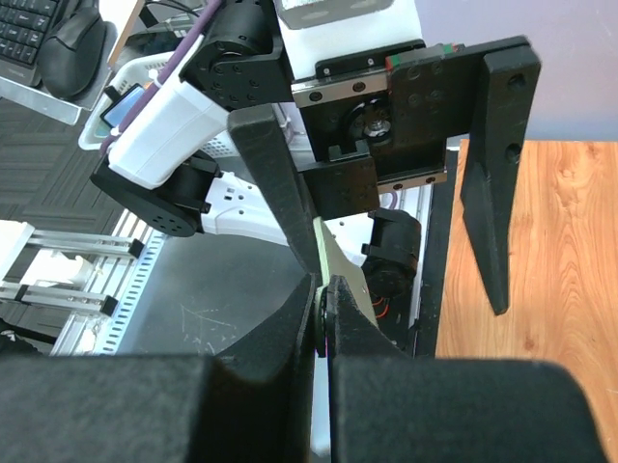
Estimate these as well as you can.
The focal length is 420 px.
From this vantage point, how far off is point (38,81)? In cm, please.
48.4 cm
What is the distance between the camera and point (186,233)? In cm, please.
48.4 cm
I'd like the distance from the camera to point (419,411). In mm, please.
30 mm
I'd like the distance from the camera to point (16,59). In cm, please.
50.1 cm
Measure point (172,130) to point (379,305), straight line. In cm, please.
36.6 cm
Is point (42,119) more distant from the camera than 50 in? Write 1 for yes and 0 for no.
1
